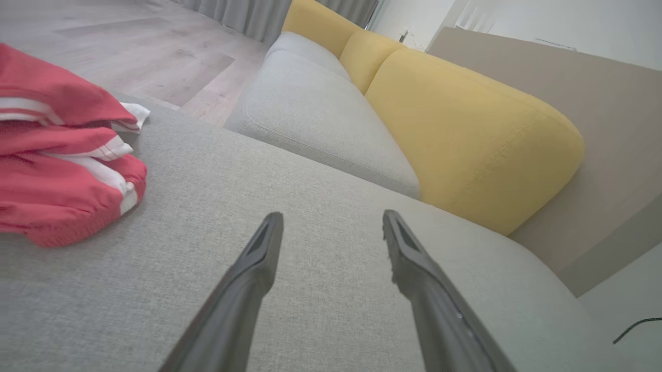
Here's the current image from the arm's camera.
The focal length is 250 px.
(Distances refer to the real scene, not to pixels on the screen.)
how far is it the point at (520, 21) to the point at (87, 74)
Roughly is fine. Answer: ~86 in
What depth does the camera see the point at (289, 231) at? Roughly is fine. Answer: ~11 in
What distance is the point at (87, 74) from the camera at? Roughly is fine. Answer: ~39 in
How far does the point at (520, 21) lie from the point of view of this shot? Roughly is fine. Answer: ~54 in
closer to camera: the point at (266, 344) or the point at (149, 19)? Answer: the point at (266, 344)
